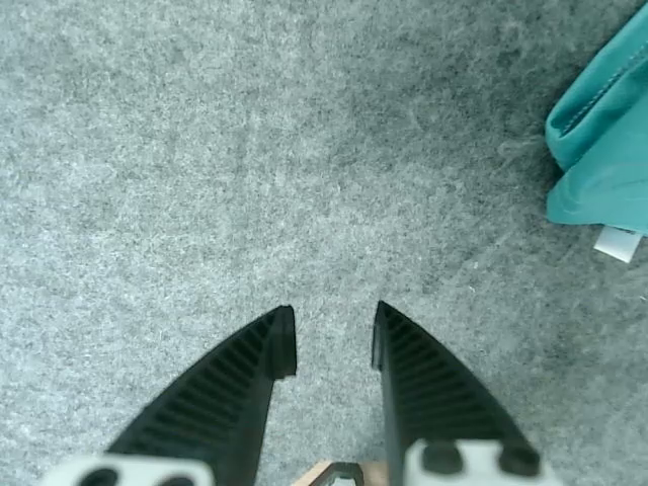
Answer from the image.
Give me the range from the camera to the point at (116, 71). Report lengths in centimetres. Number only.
17.2

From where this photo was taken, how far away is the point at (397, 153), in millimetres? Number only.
183

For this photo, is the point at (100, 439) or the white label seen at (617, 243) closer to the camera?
white label seen at (617, 243)

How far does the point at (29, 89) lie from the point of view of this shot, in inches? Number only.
6.8

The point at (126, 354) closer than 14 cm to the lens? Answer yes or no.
no

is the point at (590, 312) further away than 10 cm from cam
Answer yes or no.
yes

